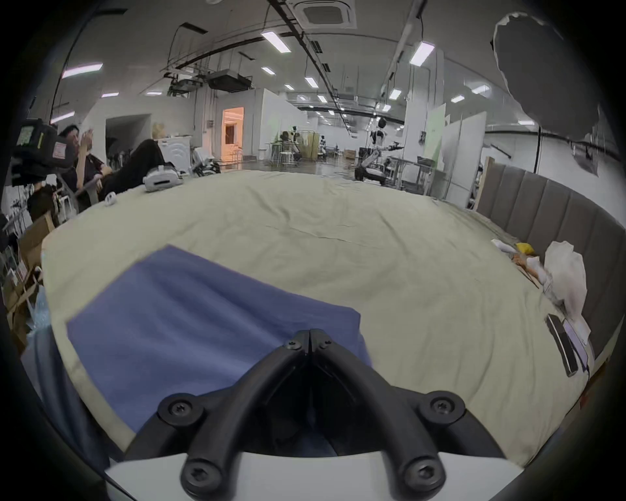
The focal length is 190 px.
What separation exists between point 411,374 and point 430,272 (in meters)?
0.19

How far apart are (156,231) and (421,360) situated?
1.521 ft

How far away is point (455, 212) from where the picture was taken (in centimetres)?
69.8

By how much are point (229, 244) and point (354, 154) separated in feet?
22.36

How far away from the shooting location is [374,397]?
48mm

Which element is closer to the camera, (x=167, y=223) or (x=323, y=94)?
(x=167, y=223)

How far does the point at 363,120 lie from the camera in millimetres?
5582

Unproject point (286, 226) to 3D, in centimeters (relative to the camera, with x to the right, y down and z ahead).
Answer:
(-5.1, -4.7, 34.9)

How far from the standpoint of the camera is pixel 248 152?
604.9 cm

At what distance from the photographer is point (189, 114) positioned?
4.75 metres

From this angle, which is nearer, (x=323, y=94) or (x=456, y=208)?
(x=456, y=208)

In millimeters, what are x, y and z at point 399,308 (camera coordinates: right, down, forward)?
(101, 67, 195)

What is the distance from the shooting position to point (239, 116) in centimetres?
544.9

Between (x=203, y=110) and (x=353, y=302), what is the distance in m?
8.24

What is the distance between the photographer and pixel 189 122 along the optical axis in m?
4.92

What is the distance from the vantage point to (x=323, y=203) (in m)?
0.51

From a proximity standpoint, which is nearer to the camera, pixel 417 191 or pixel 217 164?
pixel 217 164
